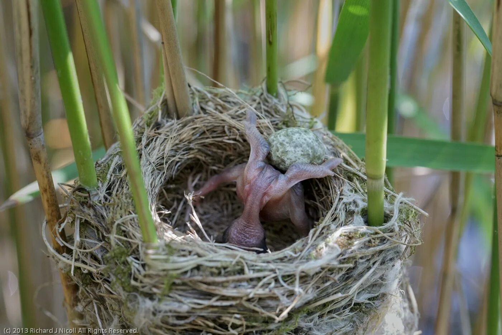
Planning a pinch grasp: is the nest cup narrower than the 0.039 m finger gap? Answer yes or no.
no
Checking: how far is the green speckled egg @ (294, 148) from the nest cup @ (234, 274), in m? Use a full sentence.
From the green speckled egg @ (294, 148) to the nest cup @ (234, 274) it is 0.055 m.
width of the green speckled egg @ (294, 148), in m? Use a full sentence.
The span of the green speckled egg @ (294, 148) from edge to edge is 0.012 m.
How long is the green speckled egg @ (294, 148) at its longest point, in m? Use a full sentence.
At its longest, the green speckled egg @ (294, 148) measures roughly 0.018 m.
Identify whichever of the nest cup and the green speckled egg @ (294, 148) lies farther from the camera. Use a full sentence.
Comparing how far the nest cup and the green speckled egg @ (294, 148) are from the camera, the farther is the green speckled egg.
